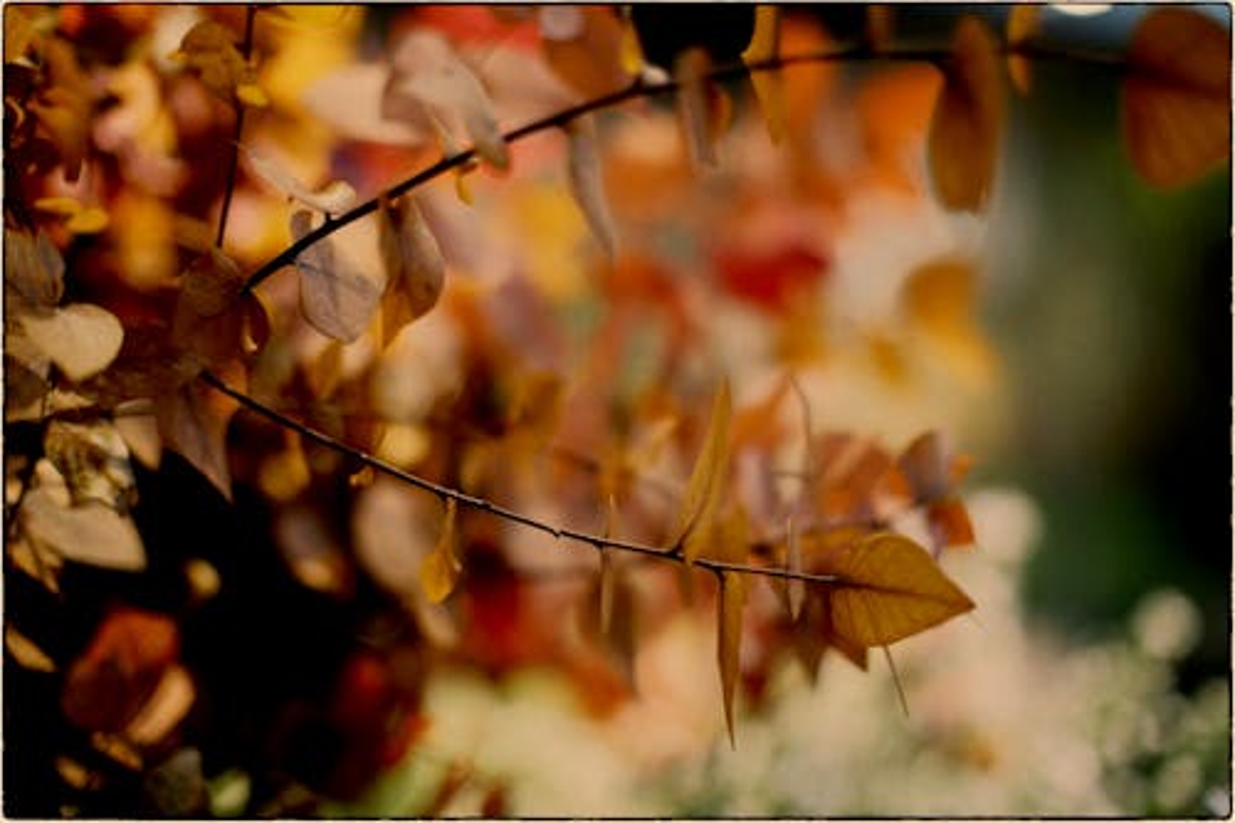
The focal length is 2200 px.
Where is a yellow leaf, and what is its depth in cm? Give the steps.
Location: (967, 119)
Edge pixels: (959, 208), (976, 18)
Apparent size = √((976 − 959)² + (208 − 18)²) = 191 px
Physical size ≈ 6.2 cm
Distance = focal length × physical size / apparent size = 2200 × 6.2 / 191 = 71.4 cm
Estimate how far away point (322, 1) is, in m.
0.712
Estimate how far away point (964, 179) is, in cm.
71.9
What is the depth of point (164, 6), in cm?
82.5
